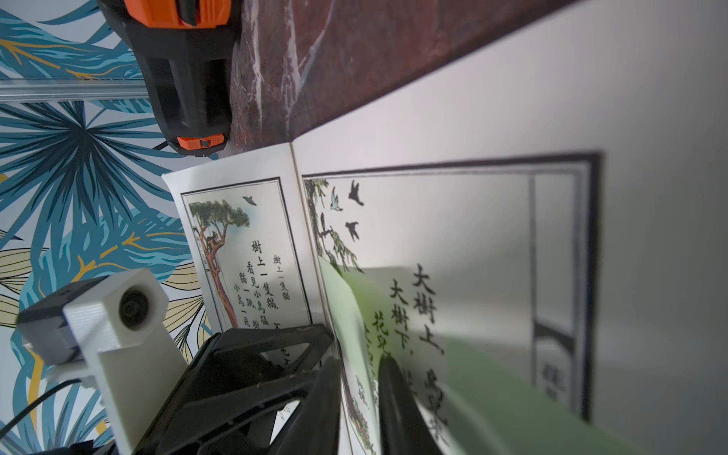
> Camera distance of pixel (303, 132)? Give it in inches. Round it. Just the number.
5
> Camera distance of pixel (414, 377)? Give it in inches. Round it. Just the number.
4
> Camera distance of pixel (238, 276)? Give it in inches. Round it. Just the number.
8
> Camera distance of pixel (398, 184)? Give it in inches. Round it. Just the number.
3
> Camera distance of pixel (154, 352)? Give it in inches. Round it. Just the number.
6
